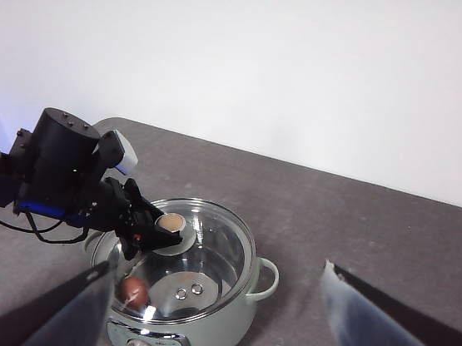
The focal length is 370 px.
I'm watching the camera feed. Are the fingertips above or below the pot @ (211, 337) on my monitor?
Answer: Above
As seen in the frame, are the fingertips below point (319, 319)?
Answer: No
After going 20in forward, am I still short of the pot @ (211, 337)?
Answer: No
